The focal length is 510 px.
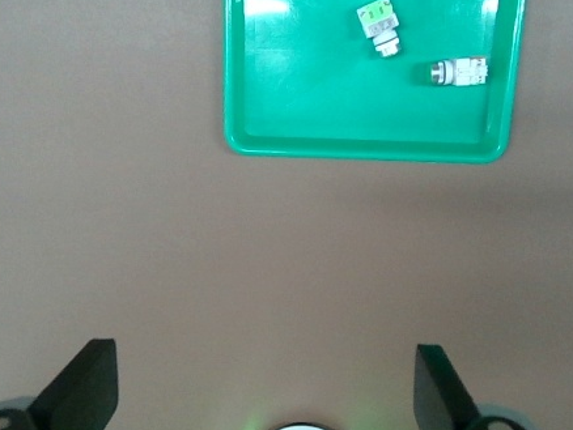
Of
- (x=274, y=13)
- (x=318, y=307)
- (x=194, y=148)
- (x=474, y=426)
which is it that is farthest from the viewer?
(x=318, y=307)

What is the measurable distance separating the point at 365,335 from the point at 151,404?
1.089 feet

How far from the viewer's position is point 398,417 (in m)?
0.744

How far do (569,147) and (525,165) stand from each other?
0.187 feet

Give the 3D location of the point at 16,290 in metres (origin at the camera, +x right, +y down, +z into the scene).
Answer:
(-0.375, 0.105, 0.718)

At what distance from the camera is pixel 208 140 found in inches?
24.94

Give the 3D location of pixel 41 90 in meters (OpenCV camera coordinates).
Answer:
(-0.305, -0.155, 0.626)

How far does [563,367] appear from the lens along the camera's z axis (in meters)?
0.703

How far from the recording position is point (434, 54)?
584mm

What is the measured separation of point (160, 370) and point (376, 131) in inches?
17.89

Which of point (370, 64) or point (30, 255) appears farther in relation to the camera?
point (30, 255)

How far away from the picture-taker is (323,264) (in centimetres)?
67.7

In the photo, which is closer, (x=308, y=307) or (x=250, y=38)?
(x=250, y=38)

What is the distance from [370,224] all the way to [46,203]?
0.426m

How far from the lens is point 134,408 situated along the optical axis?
76.7cm

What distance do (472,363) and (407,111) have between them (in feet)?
1.197

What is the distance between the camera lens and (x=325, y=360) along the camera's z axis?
0.722 m

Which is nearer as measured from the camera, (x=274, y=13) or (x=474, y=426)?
(x=474, y=426)

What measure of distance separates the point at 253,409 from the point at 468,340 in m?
0.323

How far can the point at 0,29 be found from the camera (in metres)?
0.605

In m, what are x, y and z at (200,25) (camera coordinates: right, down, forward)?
(-0.102, -0.225, 0.590)

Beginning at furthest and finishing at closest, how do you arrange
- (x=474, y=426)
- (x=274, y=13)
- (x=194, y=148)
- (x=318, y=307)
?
1. (x=318, y=307)
2. (x=194, y=148)
3. (x=274, y=13)
4. (x=474, y=426)

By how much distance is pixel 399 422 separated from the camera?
747 mm
